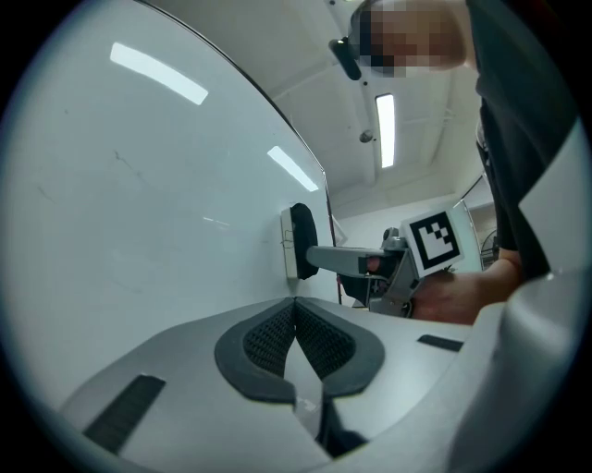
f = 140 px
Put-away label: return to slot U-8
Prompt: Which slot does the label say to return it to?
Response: The label says slot U-8.

Prompt: What's the depth of the eraser at (299, 243) in this frame (mm)?
Response: 204mm

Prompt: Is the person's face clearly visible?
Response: No, it has been blurred out with pixelation.

Prompt: Give the depth of the spot at pixel (355, 165) relative to the camera. Report lengths in mm.
Response: 2663mm

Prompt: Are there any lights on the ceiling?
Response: Yes, a long bright light is on up there.

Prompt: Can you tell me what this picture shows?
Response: A fisheye view past gripper fingers shows a person using another hand-held gripper to hold an eraser-like block against a large white glossy board.

